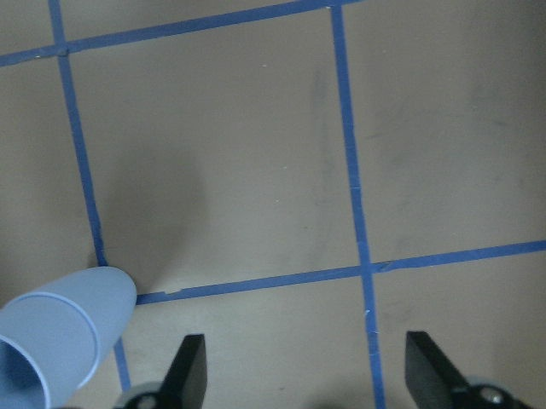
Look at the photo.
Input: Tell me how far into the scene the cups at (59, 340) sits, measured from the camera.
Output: About 25.1 cm
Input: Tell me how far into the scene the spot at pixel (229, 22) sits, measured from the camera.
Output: About 34.0 cm
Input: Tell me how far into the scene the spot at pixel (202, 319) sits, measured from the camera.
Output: About 38.1 cm
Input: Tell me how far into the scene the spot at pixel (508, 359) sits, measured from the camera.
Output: About 37.3 cm
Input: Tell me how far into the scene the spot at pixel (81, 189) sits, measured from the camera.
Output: About 36.7 cm
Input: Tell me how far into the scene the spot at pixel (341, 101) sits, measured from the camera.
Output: About 34.6 cm
